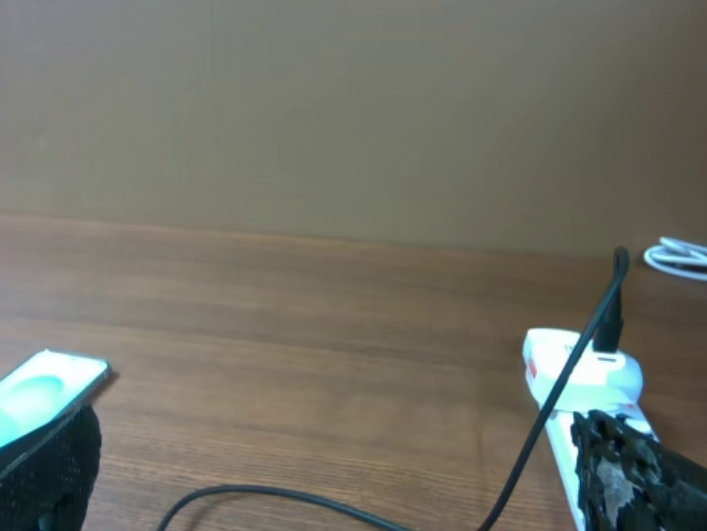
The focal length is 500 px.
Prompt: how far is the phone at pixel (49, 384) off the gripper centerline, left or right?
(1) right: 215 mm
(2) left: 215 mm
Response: 2

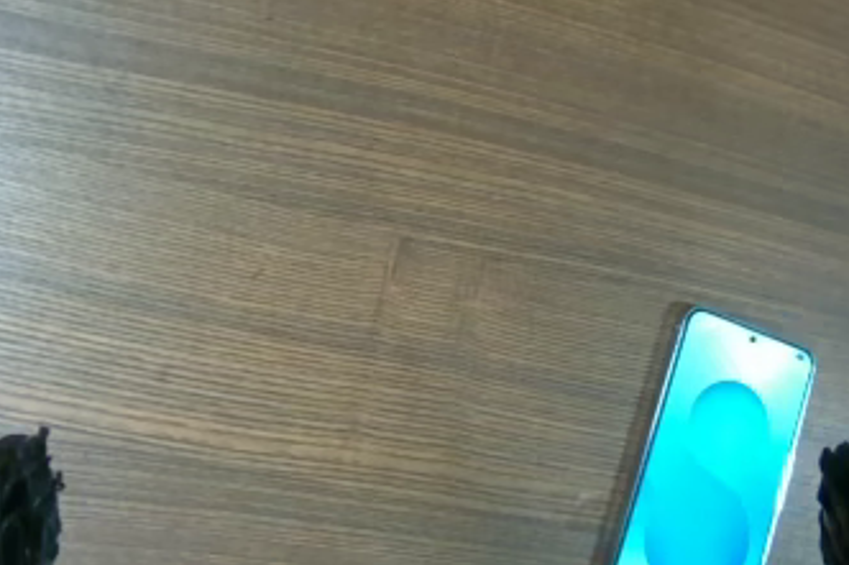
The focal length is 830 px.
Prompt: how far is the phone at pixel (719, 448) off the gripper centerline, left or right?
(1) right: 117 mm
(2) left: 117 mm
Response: 1

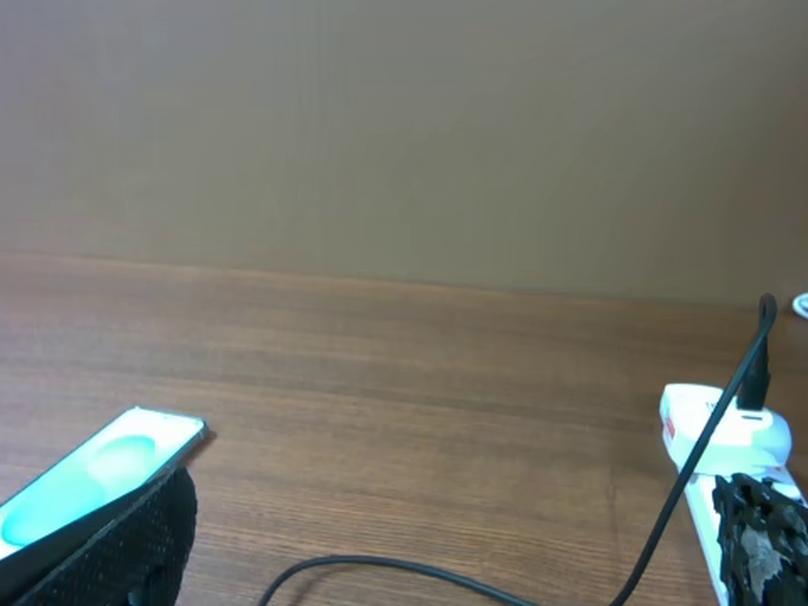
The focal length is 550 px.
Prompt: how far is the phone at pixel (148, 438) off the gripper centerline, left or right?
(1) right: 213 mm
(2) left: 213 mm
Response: 2

